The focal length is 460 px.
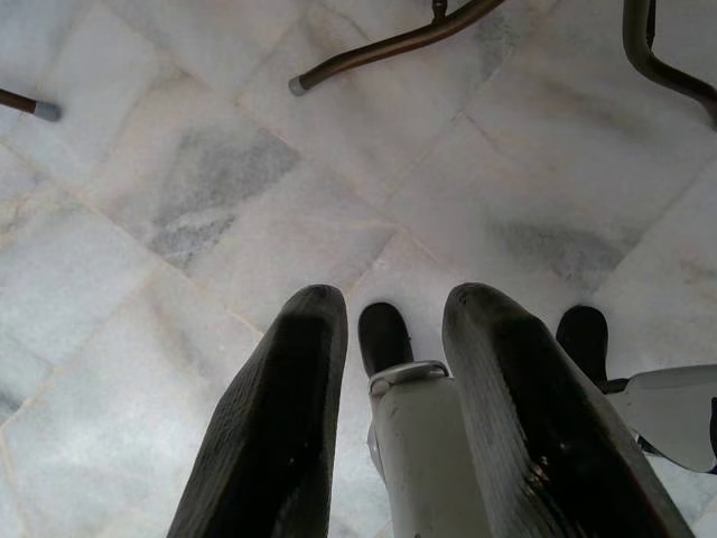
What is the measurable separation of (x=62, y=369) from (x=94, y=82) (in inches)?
17.55

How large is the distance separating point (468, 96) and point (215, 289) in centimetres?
48.3

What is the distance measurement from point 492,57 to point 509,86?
52mm

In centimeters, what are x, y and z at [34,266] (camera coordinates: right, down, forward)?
(-50.5, -0.4, 69.3)

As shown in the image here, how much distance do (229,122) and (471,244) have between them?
41.3 cm

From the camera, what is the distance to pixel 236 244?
686 millimetres

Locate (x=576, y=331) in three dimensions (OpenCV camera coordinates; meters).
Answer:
(0.309, 0.091, 0.656)

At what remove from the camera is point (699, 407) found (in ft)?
1.203

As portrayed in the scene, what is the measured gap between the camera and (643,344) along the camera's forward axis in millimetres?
669

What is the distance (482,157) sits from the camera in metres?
0.687

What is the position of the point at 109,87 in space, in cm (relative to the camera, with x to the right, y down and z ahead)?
(-39.5, -28.2, 70.3)

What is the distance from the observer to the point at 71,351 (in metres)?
0.685

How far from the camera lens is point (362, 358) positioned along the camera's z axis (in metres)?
0.675

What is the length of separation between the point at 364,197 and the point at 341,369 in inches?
24.11

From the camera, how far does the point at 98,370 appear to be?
683mm

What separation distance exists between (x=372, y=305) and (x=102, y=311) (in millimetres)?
410

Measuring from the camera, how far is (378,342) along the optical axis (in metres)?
0.648

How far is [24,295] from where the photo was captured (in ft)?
2.267
